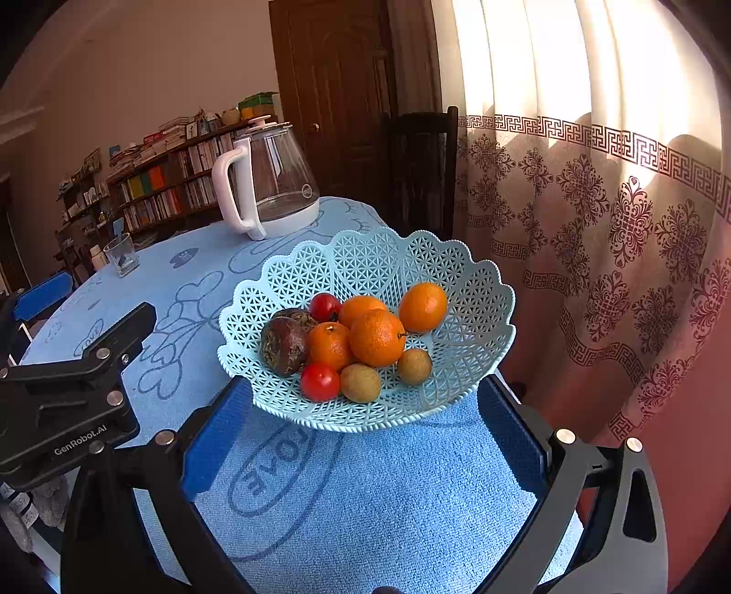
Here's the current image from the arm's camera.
1. Camera distance of the fruit basket seen at (366, 270) in centimetres? A rough figure will do.
28 cm
2. Tell me which of the point at (344, 524) and the tabletop seen at (389, 480) is more distant from the lens.
the tabletop seen at (389, 480)
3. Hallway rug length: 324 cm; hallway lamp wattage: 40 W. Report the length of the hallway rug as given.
The hallway rug is given as 324 cm long.
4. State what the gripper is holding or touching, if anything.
Nothing; it is empty.
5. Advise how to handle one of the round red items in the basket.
Grip it gently around its sides so that its soft skin isn't squashed or split.
6. checking depth order, the point at (576, 224) or the point at (348, 123) nearer the camera?
the point at (576, 224)
7. Please give distance of the tabletop seen at (389, 480) from the fruit basket seen at (366, 270). In centimetres, please. A rough figure will do.
20 cm
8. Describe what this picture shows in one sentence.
A robot gripper is positioned in front of a light blue basket of fruit on a table with a blue cloth, with a kettle, bookshelves and a patterned curtain in the background.
